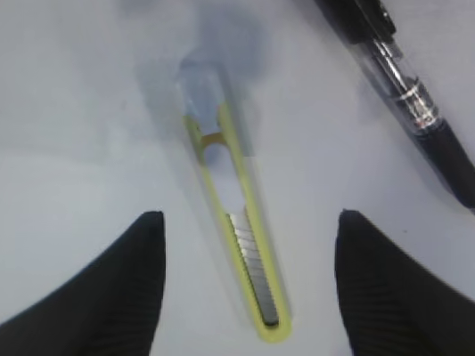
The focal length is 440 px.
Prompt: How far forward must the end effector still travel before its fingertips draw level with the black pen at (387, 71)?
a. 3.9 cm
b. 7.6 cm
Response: a. 3.9 cm

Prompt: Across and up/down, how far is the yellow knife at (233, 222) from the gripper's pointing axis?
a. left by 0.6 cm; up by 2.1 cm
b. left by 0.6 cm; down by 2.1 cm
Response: b. left by 0.6 cm; down by 2.1 cm

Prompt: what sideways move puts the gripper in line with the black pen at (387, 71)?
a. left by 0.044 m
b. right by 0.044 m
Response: b. right by 0.044 m

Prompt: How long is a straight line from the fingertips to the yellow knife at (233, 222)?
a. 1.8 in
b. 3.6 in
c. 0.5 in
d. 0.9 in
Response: a. 1.8 in

